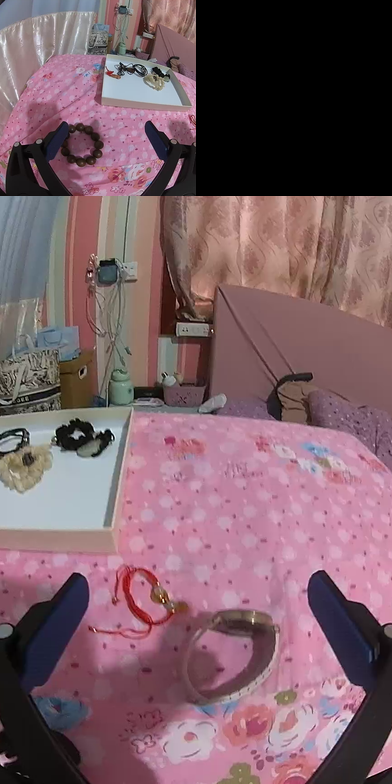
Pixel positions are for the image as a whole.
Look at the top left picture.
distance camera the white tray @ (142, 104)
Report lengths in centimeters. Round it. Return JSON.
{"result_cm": 22}
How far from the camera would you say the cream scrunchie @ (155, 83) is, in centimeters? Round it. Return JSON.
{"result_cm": 29}
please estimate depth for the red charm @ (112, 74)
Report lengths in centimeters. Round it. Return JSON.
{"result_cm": 32}
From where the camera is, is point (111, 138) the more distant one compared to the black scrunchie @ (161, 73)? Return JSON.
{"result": false}
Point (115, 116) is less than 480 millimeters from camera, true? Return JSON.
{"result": true}
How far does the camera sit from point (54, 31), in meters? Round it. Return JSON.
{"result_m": 0.31}
